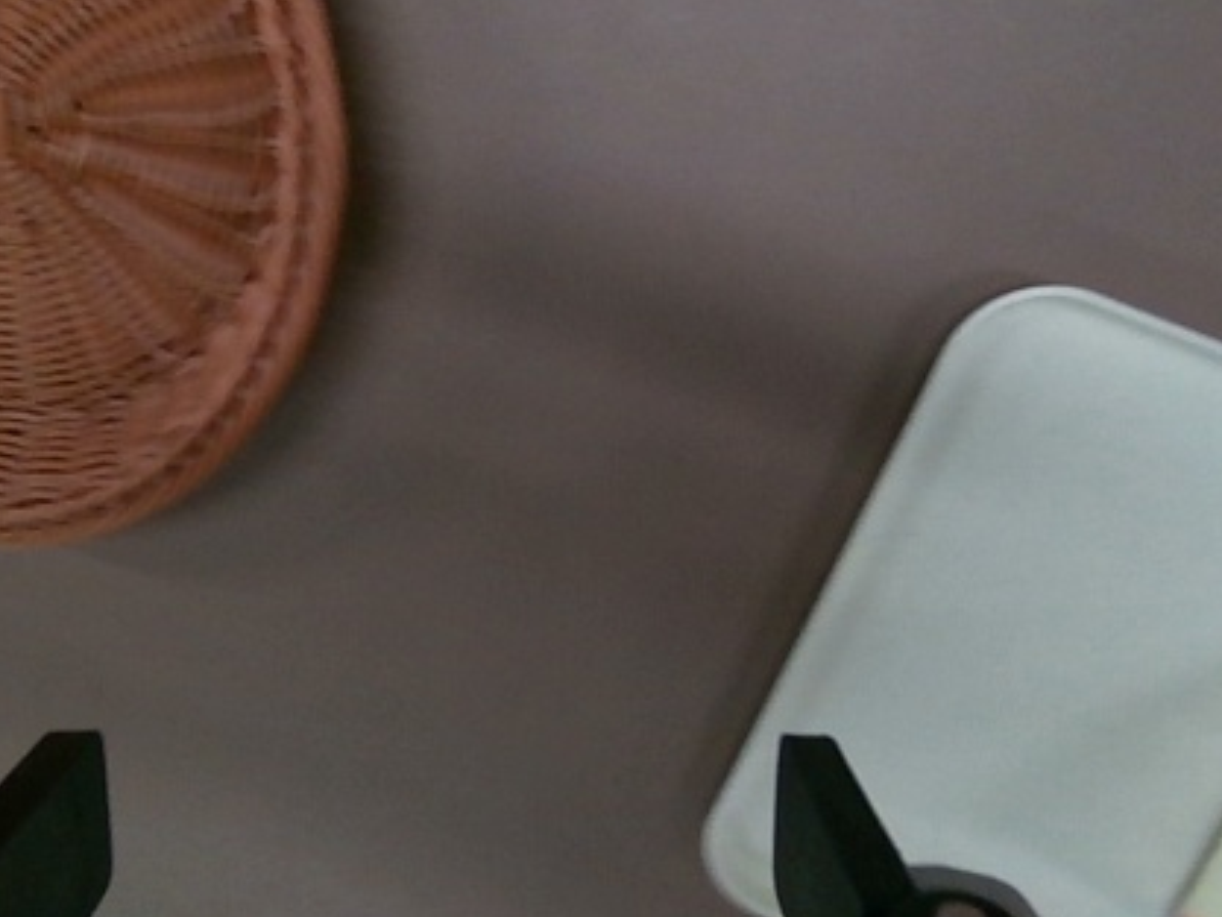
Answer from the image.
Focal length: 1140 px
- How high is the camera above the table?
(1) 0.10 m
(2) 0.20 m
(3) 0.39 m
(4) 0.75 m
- (3)
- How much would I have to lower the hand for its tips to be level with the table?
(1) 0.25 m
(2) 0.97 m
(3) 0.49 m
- (1)
